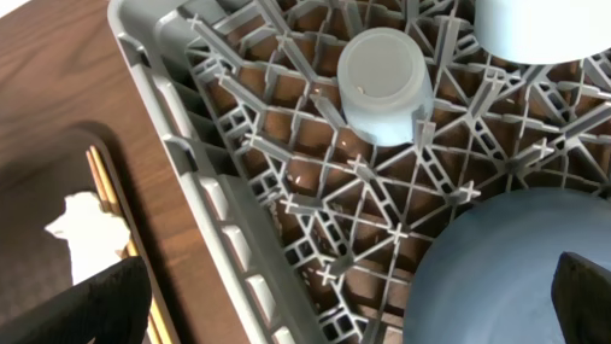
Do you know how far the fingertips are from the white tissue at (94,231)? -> About 35.9 centimeters.
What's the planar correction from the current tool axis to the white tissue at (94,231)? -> Left: 24.2 centimeters, down: 14.9 centimeters.
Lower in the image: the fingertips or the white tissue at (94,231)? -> The fingertips.
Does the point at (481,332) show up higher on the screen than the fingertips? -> No.
